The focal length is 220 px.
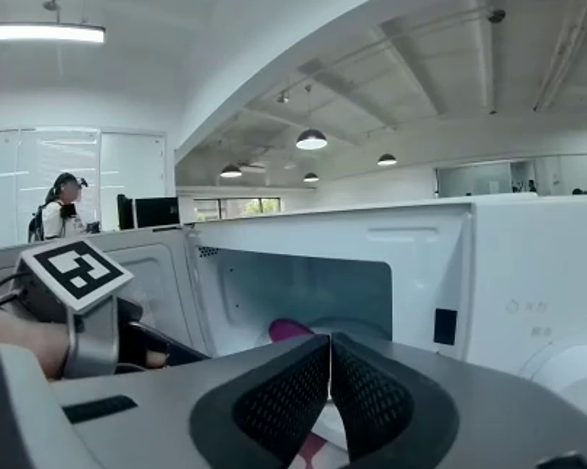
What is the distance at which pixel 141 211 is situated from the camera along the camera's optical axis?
1.614 meters

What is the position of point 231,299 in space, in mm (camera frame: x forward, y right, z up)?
(386, -111, -115)

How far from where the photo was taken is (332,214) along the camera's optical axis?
0.480 ft

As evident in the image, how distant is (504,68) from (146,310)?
17.794ft

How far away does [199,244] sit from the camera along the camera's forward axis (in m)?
0.314

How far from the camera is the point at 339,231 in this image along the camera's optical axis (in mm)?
144

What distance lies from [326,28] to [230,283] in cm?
156.5

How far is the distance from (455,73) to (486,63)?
2.352 feet

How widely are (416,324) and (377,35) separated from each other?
394.9 centimetres

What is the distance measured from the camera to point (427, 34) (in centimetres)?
221.1

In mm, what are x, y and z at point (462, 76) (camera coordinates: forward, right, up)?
(2960, 3255, 3212)

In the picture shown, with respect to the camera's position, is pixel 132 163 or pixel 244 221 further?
pixel 132 163

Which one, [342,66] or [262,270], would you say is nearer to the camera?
[262,270]

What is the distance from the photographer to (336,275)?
457 millimetres

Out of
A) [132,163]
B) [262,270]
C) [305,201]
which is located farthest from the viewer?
[305,201]

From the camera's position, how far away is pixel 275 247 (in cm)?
19.3

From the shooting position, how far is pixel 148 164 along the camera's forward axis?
3048 mm

